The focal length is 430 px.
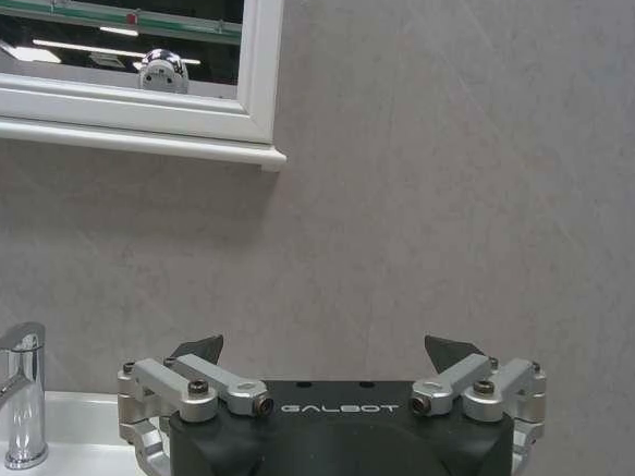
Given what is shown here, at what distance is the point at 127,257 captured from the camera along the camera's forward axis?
25.18 inches

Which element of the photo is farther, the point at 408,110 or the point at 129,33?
the point at 408,110

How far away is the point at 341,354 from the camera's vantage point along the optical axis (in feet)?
2.29

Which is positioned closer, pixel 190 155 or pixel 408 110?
pixel 190 155

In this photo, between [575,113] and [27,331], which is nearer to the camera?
[27,331]

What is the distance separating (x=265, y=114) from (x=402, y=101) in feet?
0.83

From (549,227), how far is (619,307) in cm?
20.2

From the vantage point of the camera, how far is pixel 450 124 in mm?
696

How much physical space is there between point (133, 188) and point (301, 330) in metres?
0.34

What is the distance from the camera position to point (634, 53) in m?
0.74

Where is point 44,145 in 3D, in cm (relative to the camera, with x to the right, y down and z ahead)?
(-40.2, -13.6, 61.2)

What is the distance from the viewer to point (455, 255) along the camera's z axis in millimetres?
715

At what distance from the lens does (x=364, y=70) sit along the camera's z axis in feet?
2.19

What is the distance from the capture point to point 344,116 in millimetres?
667

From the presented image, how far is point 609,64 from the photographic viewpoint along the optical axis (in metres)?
0.73

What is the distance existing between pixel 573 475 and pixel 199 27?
969 mm

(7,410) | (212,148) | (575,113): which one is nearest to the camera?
(212,148)

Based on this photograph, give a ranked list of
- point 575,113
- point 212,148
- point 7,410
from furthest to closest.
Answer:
point 575,113
point 7,410
point 212,148

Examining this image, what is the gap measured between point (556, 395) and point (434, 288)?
1.011ft

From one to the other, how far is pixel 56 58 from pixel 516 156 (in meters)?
0.70

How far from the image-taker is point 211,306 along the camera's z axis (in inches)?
26.09

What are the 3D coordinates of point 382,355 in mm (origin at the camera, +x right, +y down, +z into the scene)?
(108, 196, 709)

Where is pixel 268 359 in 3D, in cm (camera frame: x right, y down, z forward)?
(-8.0, 19.7, 68.2)
